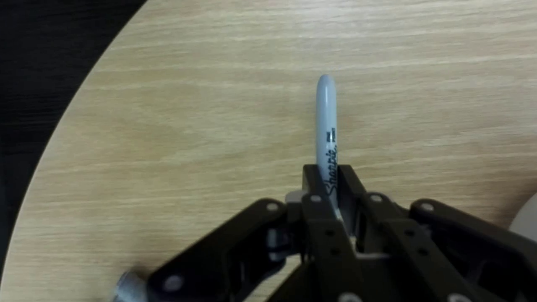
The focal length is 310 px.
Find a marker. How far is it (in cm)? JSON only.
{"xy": [325, 117], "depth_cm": 16.9}
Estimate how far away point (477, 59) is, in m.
0.182
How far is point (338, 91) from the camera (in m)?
0.194
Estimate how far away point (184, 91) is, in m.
0.206
